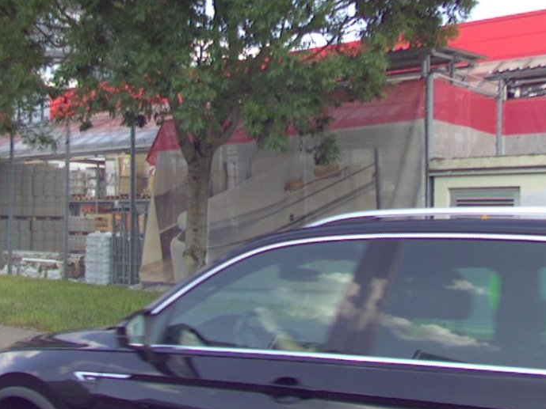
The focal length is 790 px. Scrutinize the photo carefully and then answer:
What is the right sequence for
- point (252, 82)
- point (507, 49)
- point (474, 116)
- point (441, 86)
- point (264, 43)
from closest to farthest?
point (264, 43) < point (252, 82) < point (441, 86) < point (474, 116) < point (507, 49)

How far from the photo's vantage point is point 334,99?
33.4ft

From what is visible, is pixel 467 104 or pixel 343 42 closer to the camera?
pixel 343 42

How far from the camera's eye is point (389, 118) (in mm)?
14302

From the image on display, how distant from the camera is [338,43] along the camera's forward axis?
38.3ft

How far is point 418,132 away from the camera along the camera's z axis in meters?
14.0

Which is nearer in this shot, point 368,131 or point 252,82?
point 252,82

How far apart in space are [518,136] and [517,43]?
43.5 feet

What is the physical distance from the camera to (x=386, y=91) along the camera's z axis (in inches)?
425

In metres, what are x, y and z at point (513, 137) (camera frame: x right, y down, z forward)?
(4.74, -1.31, 16.26)

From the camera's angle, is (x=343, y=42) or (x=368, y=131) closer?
(x=343, y=42)

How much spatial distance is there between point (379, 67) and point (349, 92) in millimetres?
928

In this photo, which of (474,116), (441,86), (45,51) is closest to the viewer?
(45,51)

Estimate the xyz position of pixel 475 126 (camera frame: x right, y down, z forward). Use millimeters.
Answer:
(3775, -1422, 15344)

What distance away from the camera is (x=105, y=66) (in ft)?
37.3

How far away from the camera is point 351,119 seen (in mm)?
14705

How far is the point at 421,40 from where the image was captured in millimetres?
12483

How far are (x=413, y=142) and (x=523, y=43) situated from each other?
52.5 feet

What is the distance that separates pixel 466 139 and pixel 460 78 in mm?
1098

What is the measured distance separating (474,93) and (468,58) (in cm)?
69

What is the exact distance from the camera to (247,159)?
16209 millimetres

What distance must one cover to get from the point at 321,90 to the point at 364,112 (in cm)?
485

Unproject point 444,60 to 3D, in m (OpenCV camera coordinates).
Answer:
(3.39, -2.79, 16.15)
